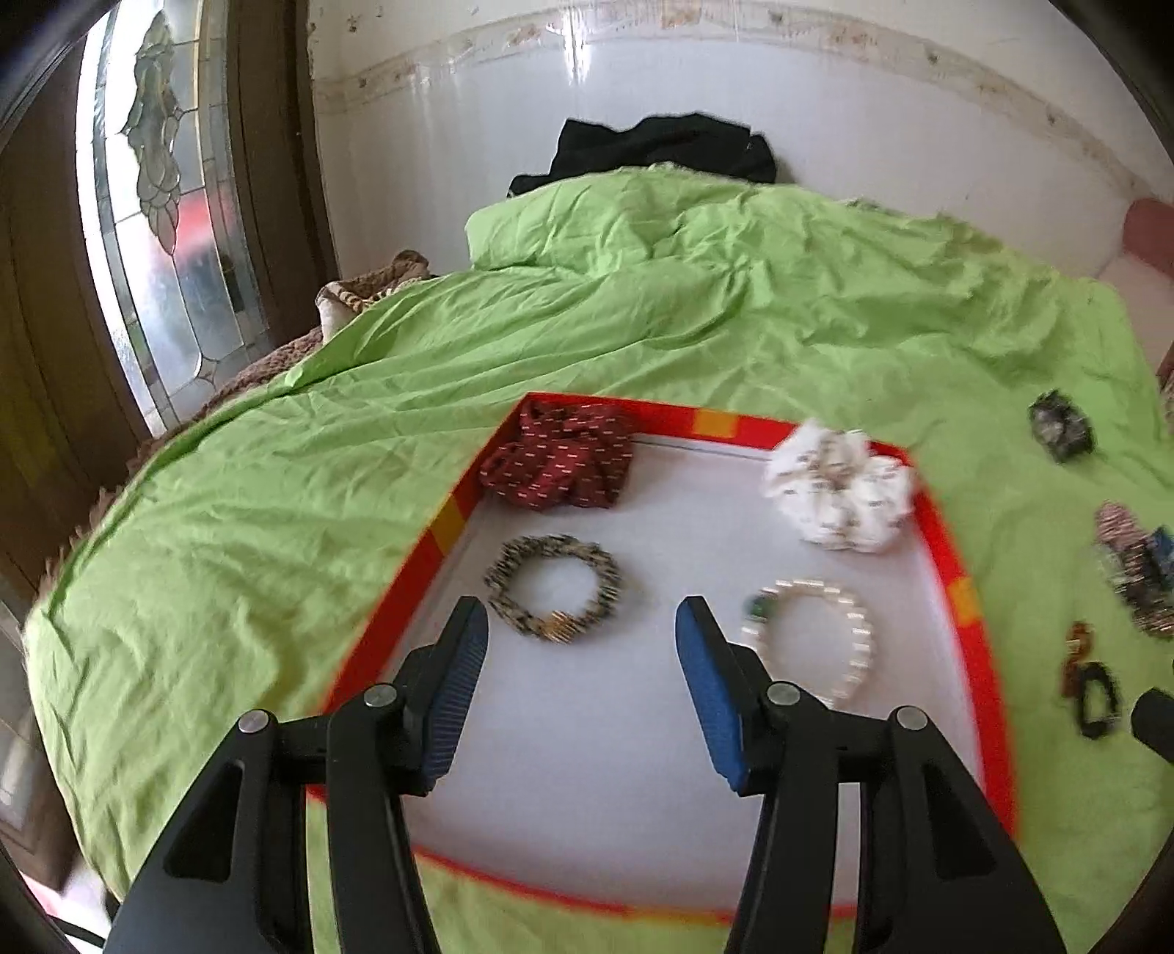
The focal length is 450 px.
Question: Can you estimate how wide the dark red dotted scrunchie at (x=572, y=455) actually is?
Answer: roughly 75 mm

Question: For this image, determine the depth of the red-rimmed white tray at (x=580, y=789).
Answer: roughly 133 mm

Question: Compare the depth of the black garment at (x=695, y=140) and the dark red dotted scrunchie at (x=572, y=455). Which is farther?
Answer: the black garment

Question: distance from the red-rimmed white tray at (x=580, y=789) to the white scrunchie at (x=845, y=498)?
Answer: roughly 188 mm

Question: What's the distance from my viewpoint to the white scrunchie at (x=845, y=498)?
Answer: roughly 209 mm

